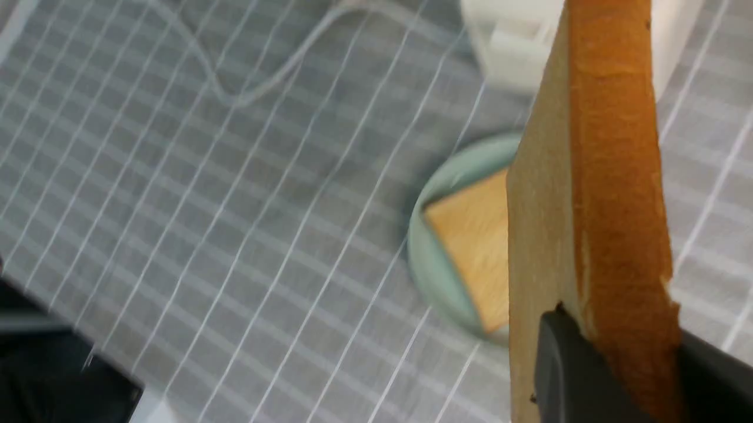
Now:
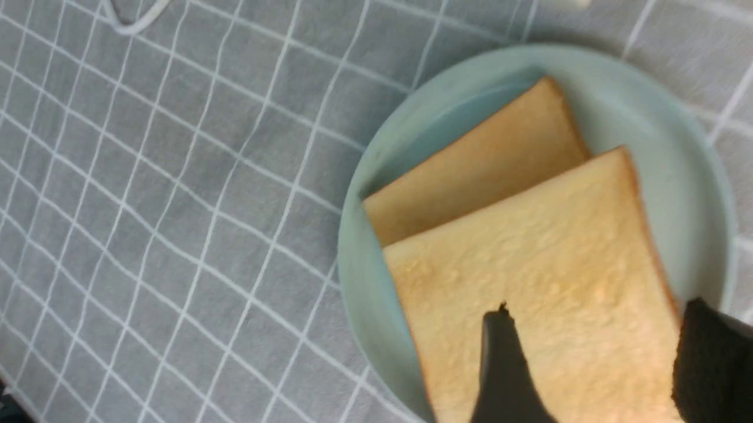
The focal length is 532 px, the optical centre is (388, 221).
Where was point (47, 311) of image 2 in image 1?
[143, 290]
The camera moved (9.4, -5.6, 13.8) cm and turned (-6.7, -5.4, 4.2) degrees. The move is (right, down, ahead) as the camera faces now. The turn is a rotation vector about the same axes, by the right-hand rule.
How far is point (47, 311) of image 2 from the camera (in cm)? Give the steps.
Same point in image 1: (143, 290)
Lens distortion: small
With the camera's turn undone = (143, 290) rotated by (6.7, 5.4, -4.2) degrees = (207, 241)
Shift in x = 207 - 47 = 160 px
Pixels from centre = 207 - 388 = -181 px
Depth = (focal length * move right - pixels from centre * move ahead) / shift = (532 * 9.4 - (-181) * 13.8) / 160 = (5000.8 - (-2497.8)) / 160 = 7498.6 / 160 = 46.9 cm
